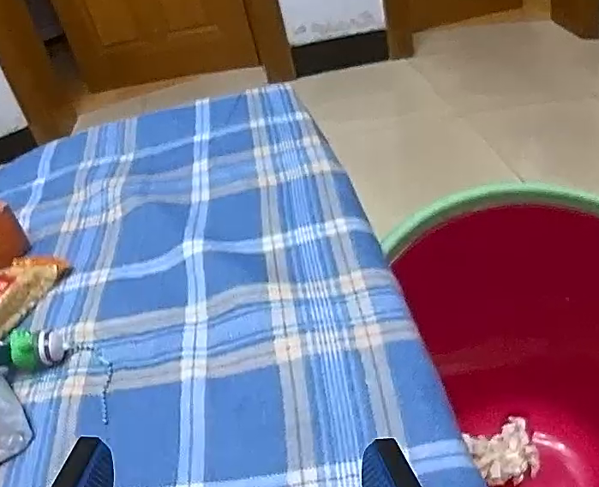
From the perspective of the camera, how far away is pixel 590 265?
340 millimetres

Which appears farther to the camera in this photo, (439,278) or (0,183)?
(0,183)

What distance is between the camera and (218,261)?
0.978 ft

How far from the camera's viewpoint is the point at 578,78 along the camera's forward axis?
63.47 inches

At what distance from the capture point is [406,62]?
1.844 metres

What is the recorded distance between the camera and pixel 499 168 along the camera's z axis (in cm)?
127.3

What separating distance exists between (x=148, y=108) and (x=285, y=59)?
0.545 m

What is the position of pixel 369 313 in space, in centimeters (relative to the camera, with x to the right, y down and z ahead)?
(3.4, 3.4, 25.6)

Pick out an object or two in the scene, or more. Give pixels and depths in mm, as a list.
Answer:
- green-capped bottle (27,349): 250 mm
- crumpled white wad (503,450): 417 mm

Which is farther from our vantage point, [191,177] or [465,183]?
[465,183]

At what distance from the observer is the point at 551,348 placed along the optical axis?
1.303 feet

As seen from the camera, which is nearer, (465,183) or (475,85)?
(465,183)

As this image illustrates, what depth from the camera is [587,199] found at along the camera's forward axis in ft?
1.051

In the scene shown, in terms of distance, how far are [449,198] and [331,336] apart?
14.7 centimetres

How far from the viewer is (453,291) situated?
374mm

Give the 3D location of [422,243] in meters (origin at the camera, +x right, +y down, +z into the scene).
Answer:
(0.080, -0.001, 0.341)

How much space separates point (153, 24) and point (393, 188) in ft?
4.180

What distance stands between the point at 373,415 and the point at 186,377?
9.2 cm
